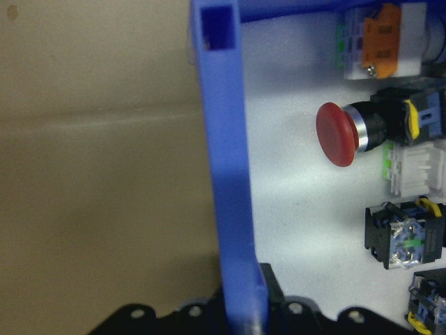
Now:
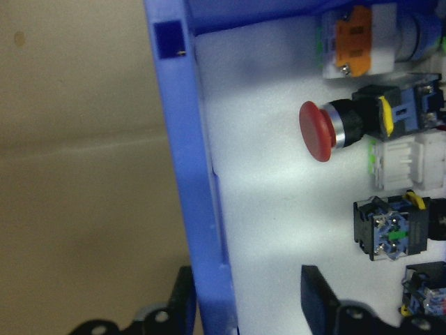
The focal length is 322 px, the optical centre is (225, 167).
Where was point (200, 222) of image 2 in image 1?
moved
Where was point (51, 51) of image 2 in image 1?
[44, 26]
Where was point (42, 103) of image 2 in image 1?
[33, 78]
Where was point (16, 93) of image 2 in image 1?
[6, 67]
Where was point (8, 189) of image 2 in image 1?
out of view
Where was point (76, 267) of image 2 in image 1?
[59, 246]
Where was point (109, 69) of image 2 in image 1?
[100, 47]
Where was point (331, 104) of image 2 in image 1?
moved
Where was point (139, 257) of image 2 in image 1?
[123, 237]
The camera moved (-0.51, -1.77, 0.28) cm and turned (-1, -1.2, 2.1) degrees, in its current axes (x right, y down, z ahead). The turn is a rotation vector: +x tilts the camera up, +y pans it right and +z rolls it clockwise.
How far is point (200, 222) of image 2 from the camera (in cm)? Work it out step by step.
Match in image 1: it moved, so can't triangulate
Depth ≈ 11.7 cm
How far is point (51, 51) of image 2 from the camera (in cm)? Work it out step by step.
Match in image 1: (44, 26)
Lens distortion: small
Corrected for the turn = (44, 26) rotated by (1, 1.2, -2.1) degrees = (46, 28)
Disparity in y = 28 − 51 = -23 px
Pixels from centre = 28 − 167 = -139 px
Depth = (focal length × move down − pixels from centre × move ahead) ÷ disparity = (322 × (-1.77) − (-139) × 0.28) ÷ (-23) = (-569.94 − (-38.92)) ÷ (-23) = -531.02 ÷ (-23) = 23.1 cm
